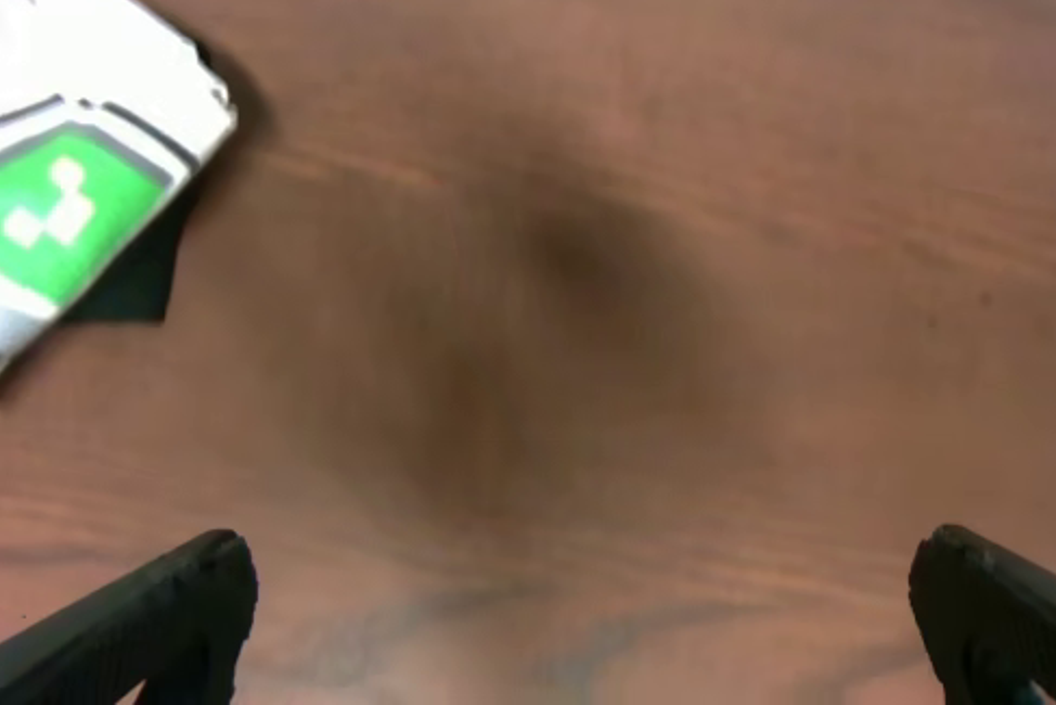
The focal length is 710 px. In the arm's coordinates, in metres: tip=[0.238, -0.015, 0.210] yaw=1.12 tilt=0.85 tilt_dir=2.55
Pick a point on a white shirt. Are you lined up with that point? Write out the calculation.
White shirt: at (40, 183)
Spot straight below the gripper: (502, 586)
Offset right in the picture ≈ -0.181 m
Offset up in the picture ≈ 0.138 m
Picture right, in the arm's axes = (cos(yaw), sin(yaw)) = (cos(1.12), sin(1.12)) = (0.436, 0.900)
Picture up, in the arm's axes = (-sin(yaw), cos(yaw)) = (-0.900, 0.436)
Move = offset right × picture right + offset up × picture up = -0.181 × (0.436, 0.900) + 0.138 × (-0.900, 0.436) = (-0.203, -0.103) m
Goal = tip + move = (0.238, -0.015) + (-0.203, -0.103) = (0.035, -0.118) m
Distance to move = √((-0.203)² + (-0.103)²) = 0.228 m
Lined up (within 0.02 m)? 0.228 ≥ 0.02, so no
